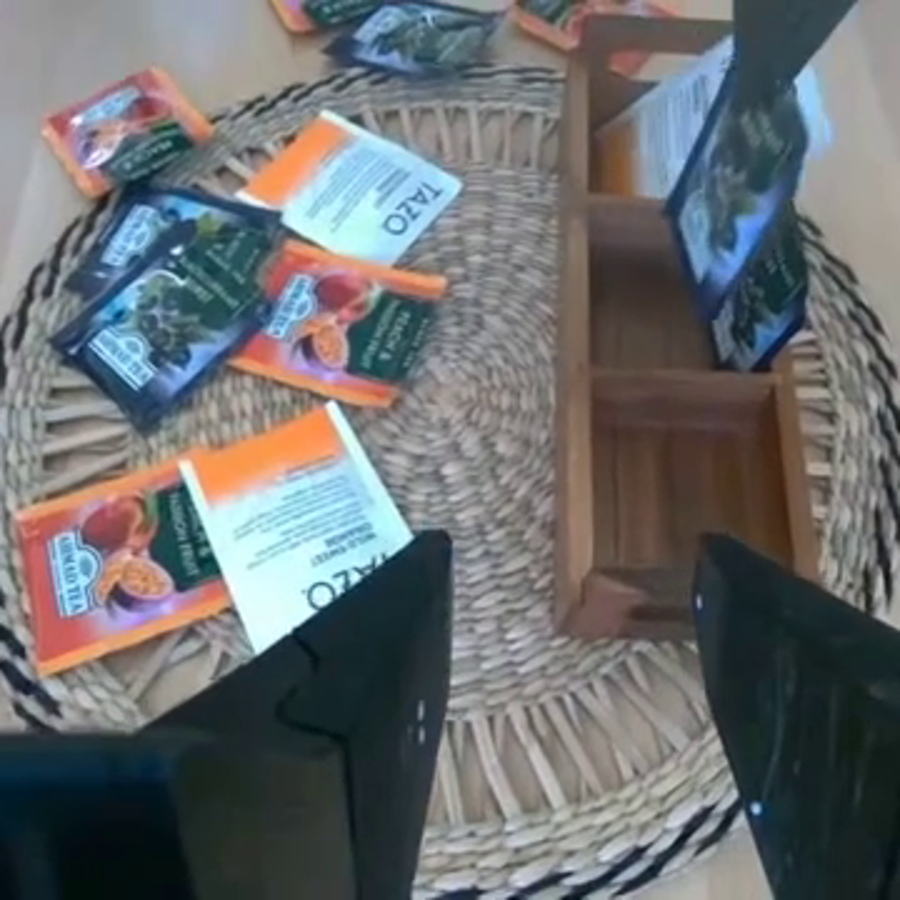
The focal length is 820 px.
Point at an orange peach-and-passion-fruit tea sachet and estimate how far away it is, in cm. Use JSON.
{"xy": [118, 561], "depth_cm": 29.4}
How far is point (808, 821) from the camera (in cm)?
7.6
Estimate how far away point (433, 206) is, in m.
0.37
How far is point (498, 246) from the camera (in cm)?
36.4
